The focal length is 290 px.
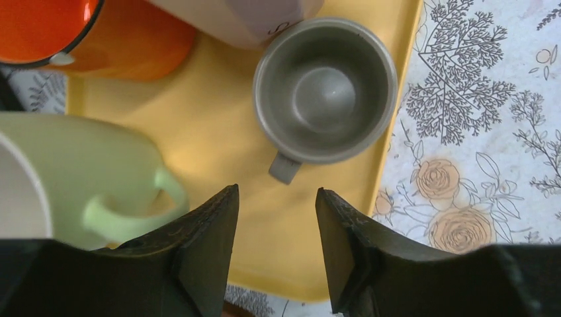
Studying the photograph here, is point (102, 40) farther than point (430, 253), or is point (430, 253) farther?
point (102, 40)

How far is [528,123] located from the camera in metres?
0.168

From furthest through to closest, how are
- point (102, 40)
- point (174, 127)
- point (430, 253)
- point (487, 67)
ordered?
point (174, 127), point (487, 67), point (102, 40), point (430, 253)

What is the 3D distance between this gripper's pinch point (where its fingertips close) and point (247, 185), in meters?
0.055

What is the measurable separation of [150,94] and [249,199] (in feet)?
0.337

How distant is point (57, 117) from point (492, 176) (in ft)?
0.815

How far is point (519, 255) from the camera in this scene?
1.31 inches

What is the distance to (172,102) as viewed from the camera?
19.9 cm

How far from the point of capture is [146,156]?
18.1 cm

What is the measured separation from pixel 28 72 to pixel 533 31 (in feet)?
1.122

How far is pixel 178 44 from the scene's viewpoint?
0.560 ft

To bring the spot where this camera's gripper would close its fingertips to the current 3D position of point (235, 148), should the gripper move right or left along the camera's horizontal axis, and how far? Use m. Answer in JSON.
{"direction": "left", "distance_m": 0.030}

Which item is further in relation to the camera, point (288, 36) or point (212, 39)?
point (212, 39)

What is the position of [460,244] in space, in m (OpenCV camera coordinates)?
(0.118, 0.055, 0.186)

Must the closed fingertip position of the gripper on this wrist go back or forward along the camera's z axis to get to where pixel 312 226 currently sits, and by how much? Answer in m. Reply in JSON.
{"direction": "forward", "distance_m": 0.048}

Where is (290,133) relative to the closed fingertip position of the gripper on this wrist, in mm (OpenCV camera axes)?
(6, -33, -4)

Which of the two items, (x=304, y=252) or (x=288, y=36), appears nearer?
(x=288, y=36)

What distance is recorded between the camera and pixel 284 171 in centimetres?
14.7

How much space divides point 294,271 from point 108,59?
6.75 inches

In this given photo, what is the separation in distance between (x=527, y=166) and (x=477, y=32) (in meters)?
0.087

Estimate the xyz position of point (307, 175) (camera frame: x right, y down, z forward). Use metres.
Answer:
(0.018, 0.009, 0.192)

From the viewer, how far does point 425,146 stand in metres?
0.180

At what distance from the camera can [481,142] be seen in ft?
0.572

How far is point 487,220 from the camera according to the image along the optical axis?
0.181 meters

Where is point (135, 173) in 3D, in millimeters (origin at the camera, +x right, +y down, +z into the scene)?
(-83, 7, 160)

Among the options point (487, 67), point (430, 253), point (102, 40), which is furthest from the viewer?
point (487, 67)
